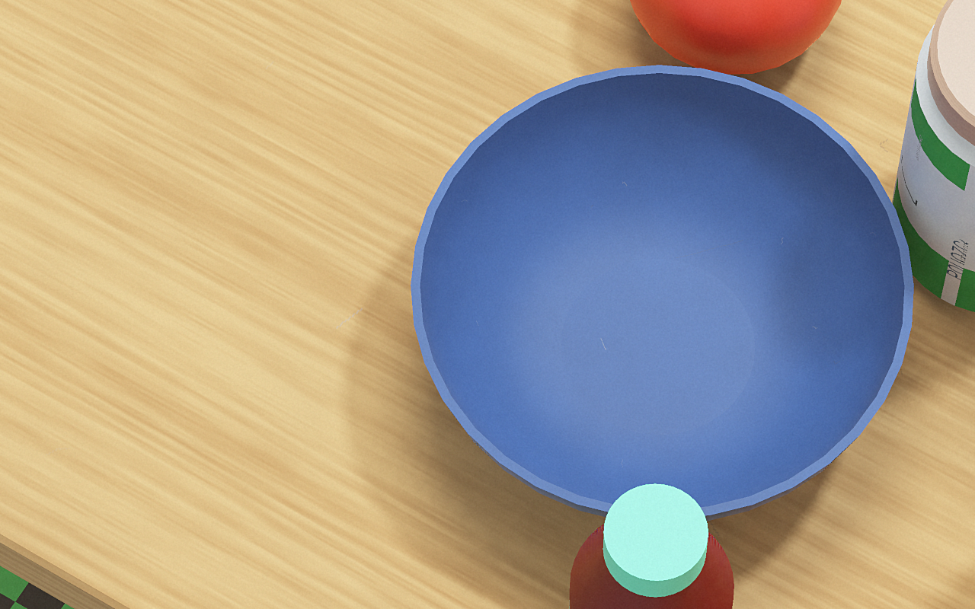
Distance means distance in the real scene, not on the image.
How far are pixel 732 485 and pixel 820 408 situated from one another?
0.04 metres

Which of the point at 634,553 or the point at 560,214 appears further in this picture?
the point at 560,214

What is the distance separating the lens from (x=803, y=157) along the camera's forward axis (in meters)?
1.28

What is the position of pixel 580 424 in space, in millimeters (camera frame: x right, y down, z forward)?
(31, 39, 1278)

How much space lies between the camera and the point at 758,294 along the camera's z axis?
1.30m

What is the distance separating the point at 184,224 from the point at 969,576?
28.9 cm

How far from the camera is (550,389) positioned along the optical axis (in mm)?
1283

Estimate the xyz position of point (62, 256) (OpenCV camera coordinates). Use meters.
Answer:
(-0.143, -0.016, 1.311)

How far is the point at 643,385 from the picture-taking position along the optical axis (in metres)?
1.28

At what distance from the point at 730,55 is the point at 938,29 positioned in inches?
4.35

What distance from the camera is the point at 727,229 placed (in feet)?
4.28

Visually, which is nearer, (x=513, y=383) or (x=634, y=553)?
(x=634, y=553)

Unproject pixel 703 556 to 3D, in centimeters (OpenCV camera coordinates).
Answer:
(6.2, 7.2, 111.6)

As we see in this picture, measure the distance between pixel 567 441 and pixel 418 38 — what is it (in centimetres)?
16.4

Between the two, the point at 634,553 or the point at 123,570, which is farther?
the point at 123,570

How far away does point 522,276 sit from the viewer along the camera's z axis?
129.5 cm

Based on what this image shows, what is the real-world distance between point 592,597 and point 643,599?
2.0 cm

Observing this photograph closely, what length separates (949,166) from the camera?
47.91 inches

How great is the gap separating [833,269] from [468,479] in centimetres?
14.0

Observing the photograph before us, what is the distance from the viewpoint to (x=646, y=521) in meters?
1.12

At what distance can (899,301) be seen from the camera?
1.25 metres
